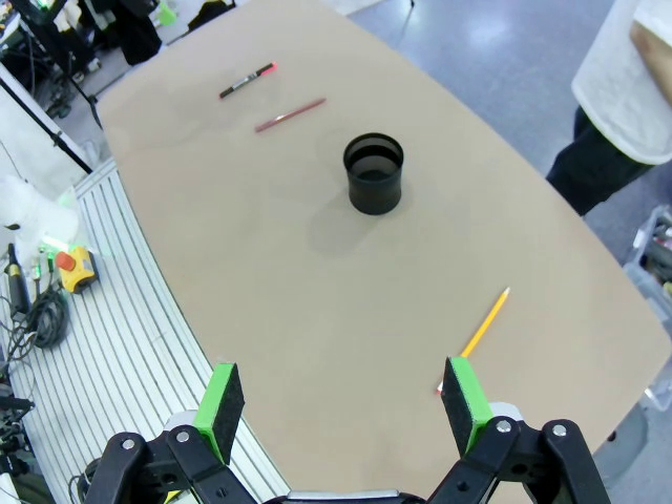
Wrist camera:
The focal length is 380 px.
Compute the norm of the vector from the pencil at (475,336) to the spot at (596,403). The distance is about 22.7 centimeters.
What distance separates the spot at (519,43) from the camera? Maybe 193.3 centimeters.
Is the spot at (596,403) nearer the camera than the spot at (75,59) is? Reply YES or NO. YES.
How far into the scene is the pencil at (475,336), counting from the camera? The pencil at (475,336) sits about 49.9 centimeters away.
